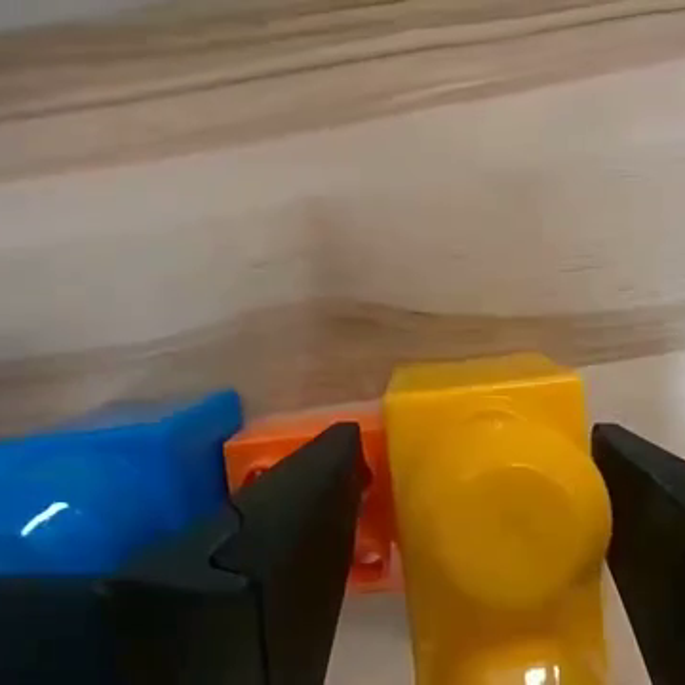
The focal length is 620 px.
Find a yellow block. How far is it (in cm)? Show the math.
Location: (495, 499)
Edge pixels: (399, 538), (608, 511)
Apparent size = sqrt((608 - 399)**2 + (538 - 511)**2) = 211 px
True size ~ 2.8 cm
Distance from the camera = focal length * true size / apparent size = 620 * 2.8 / 211 = 8.2 cm
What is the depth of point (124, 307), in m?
0.128
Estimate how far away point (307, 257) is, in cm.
12.7
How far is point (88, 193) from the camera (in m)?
0.126
